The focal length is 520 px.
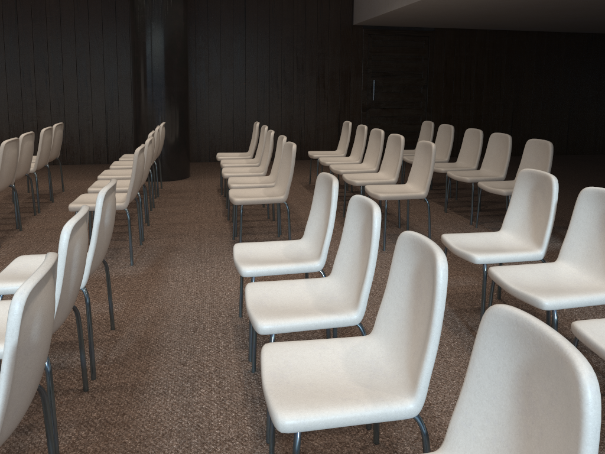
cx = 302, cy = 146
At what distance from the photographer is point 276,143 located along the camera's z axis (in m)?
9.36

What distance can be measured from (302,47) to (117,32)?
10.3 feet

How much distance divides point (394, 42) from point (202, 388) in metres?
8.16

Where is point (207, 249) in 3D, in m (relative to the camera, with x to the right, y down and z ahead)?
(-0.80, 0.86, 4.36)

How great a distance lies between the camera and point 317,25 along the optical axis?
9252 millimetres

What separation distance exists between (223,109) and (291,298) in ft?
23.2

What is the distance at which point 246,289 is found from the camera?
2339 mm

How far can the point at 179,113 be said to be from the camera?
7.35 meters

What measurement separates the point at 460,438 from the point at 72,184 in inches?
266

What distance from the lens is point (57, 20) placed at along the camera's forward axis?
27.5 feet

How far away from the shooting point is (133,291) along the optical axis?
137 inches

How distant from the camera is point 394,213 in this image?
5.67m

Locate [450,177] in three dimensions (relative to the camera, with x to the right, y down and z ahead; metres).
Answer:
(1.57, 0.32, 5.50)

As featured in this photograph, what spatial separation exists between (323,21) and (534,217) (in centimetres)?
680

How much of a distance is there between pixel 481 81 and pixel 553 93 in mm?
1597

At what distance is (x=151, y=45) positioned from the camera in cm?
707

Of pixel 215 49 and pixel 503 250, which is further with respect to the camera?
pixel 215 49

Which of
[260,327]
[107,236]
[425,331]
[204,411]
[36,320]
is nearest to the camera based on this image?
[36,320]

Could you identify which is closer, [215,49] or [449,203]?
[449,203]

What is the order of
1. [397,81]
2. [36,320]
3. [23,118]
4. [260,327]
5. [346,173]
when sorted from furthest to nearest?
[397,81] > [23,118] > [346,173] > [260,327] > [36,320]

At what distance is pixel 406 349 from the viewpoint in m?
1.71

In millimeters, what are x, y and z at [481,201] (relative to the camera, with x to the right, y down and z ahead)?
(2171, 659, 6291)

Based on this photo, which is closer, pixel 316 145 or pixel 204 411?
pixel 204 411
